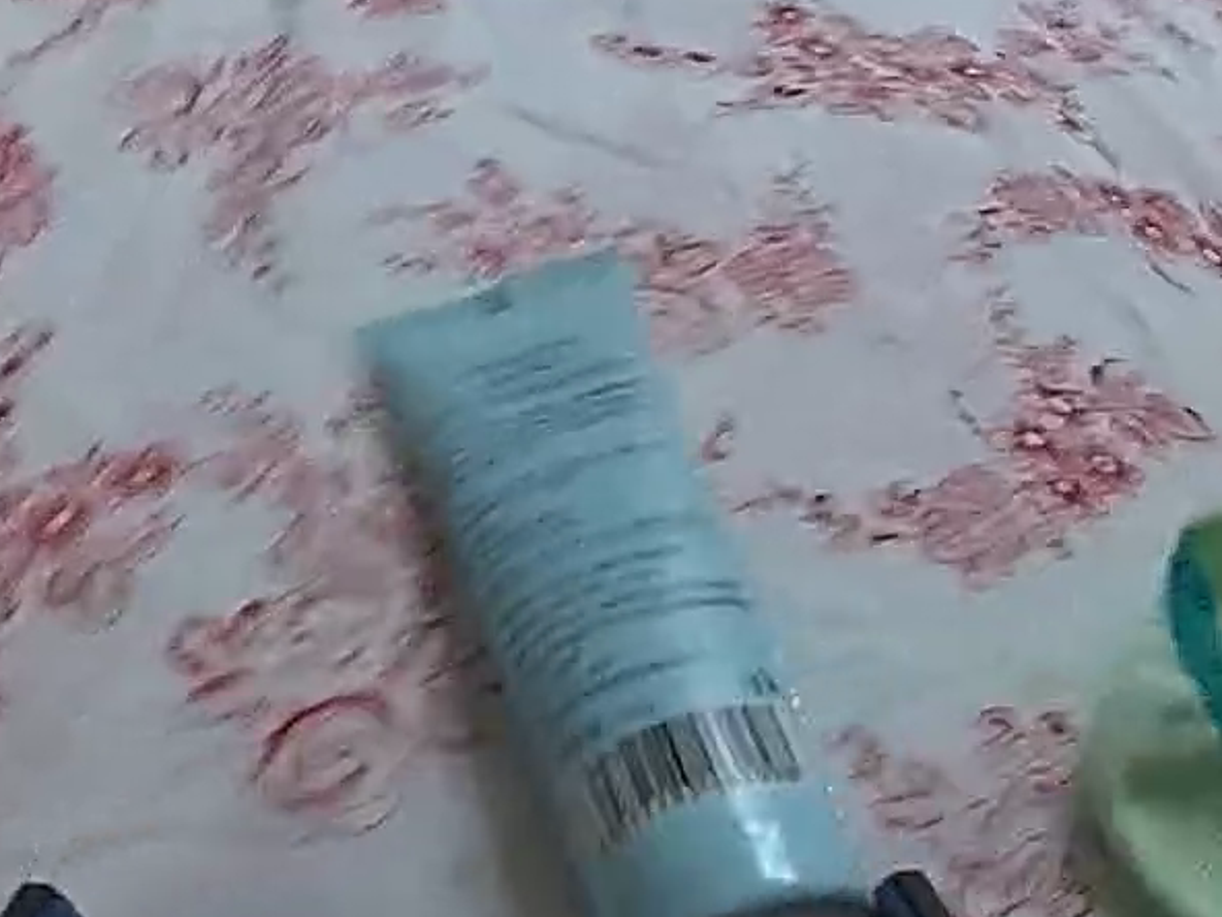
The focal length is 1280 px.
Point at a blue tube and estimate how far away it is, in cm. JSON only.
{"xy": [696, 823], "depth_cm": 11.2}
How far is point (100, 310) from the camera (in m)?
0.184
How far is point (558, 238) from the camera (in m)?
0.188
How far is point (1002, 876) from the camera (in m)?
0.125
